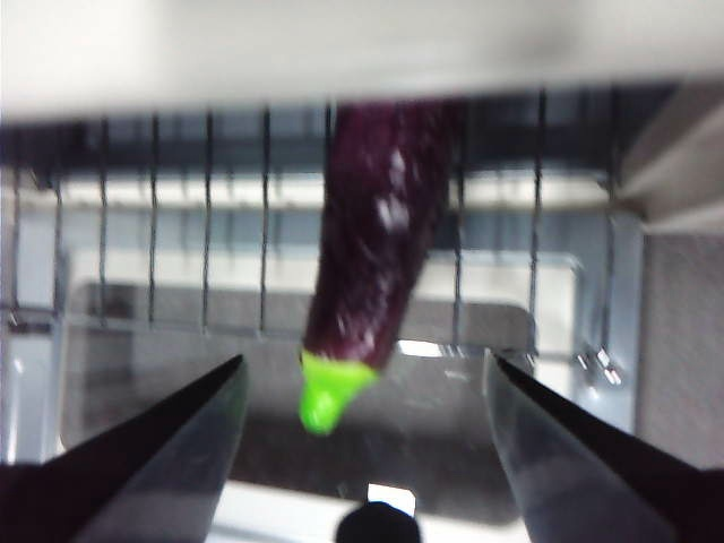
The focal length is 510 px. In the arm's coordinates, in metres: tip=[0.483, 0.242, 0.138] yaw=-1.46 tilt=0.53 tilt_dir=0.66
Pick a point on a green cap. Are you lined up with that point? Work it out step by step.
Green cap: at (335, 379)
Spot straight below the gripper: (435, 344)
Error right in the picture ≈ -0.021 m
Error up in the picture ≈ -0.008 m
Picture right, in the arm's axes = (cos(yaw), sin(yaw)) = (cos(-1.46), sin(-1.46)) = (0.111, -0.994)
Picture up, in the arm's axes = (-sin(yaw), cos(yaw)) = (0.994, 0.111)
Move = error right · picture right + error up · picture up = -0.021 · (0.111, -0.994) + (-0.008) · (0.994, 0.111) = (-0.010, 0.020) m
New position = tip + move = (0.483, 0.242) + (-0.010, 0.020) = (0.473, 0.262) m
Distance to move = √((-0.010)² + 0.020²) = 0.022 m
Lined up (within 0.02 m)? 0.022 ≥ 0.02, so no
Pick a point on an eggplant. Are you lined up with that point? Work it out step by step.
Eggplant: at (390, 152)
Spot straight below the gripper: (435, 344)
Error right in the picture ≈ -0.001 m
Error up in the picture ≈ 0.065 m
Picture right, in the arm's axes = (cos(yaw), sin(yaw)) = (cos(-1.46), sin(-1.46)) = (0.111, -0.994)
Picture up, in the arm's axes = (-sin(yaw), cos(yaw)) = (0.994, 0.111)
Move = error right · picture right + error up · picture up = -0.001 · (0.111, -0.994) + 0.065 · (0.994, 0.111) = (0.064, 0.008) m
New position = tip + move = (0.483, 0.242) + (0.064, 0.008) = (0.547, 0.250) m
Distance to move = √(0.064² + 0.008²) = 0.064 m
Lined up (within 0.02 m)? 0.064 ≥ 0.02, so no
